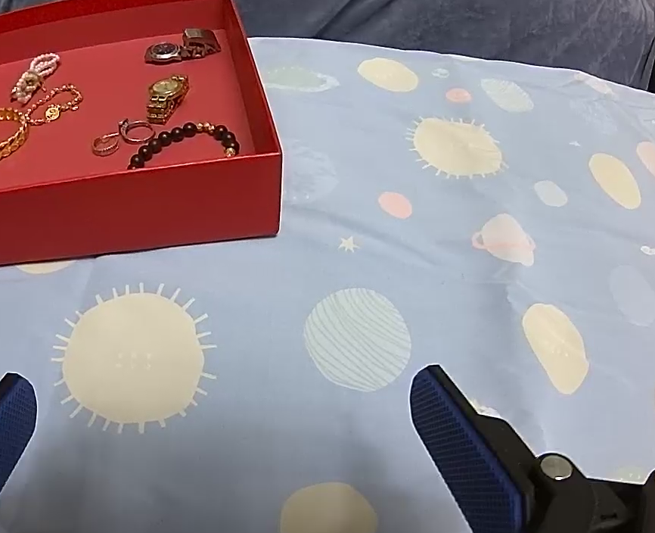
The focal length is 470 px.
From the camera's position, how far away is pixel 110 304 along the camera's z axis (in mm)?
190

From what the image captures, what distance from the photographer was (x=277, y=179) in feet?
0.637

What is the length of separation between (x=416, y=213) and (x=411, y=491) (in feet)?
0.471

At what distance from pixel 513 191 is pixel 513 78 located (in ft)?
0.520

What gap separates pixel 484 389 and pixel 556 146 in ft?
0.695

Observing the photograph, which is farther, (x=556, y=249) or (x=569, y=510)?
(x=556, y=249)

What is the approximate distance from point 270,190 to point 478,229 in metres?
0.119

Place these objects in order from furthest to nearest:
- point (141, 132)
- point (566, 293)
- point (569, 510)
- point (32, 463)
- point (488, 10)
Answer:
point (488, 10) > point (141, 132) > point (566, 293) > point (32, 463) > point (569, 510)

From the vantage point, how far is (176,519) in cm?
14.3

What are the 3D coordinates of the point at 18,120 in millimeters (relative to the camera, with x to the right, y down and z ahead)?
(-210, -102, 259)

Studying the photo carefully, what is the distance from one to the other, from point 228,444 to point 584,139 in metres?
0.337

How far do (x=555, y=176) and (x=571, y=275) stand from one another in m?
0.085

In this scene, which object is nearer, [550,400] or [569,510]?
[569,510]

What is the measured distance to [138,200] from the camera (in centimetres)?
18.2

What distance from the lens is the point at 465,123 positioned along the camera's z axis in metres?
0.309

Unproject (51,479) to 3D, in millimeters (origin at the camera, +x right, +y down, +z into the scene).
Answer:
(-99, 84, 140)

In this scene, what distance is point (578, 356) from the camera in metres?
0.208

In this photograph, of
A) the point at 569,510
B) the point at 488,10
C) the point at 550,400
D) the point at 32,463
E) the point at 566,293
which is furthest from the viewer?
the point at 488,10

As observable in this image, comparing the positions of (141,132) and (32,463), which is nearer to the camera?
(32,463)

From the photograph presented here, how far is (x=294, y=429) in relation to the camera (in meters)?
0.172

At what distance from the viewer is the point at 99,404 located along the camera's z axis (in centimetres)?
16.3

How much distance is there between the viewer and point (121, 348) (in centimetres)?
17.9

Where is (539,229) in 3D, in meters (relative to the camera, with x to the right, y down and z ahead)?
(0.127, -0.020, 0.255)
